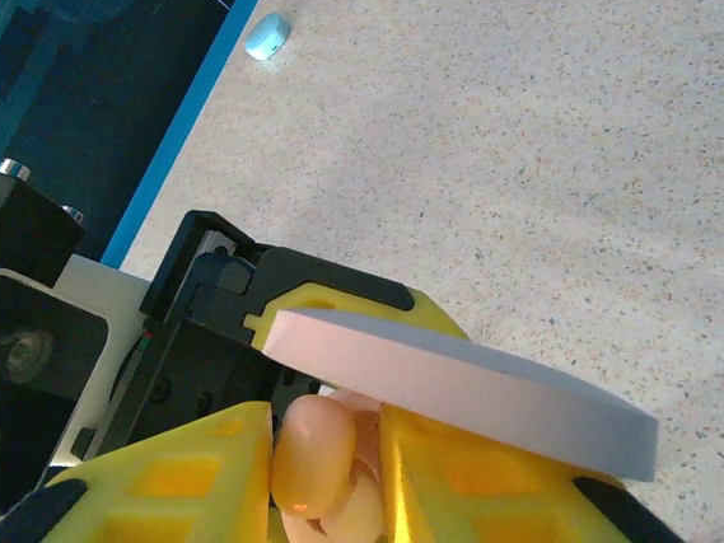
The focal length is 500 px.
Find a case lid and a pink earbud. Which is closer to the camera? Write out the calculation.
Case lid: pixel (457, 384), depth ≈ 6.0 cm
Pink earbud: pixel (314, 454), depth ≈ 8.2 cm
Compare the depths: 6.0 < 8.2
Closer: case lid
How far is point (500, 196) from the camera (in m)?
0.386
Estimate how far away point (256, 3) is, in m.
0.703
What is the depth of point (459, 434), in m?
0.075
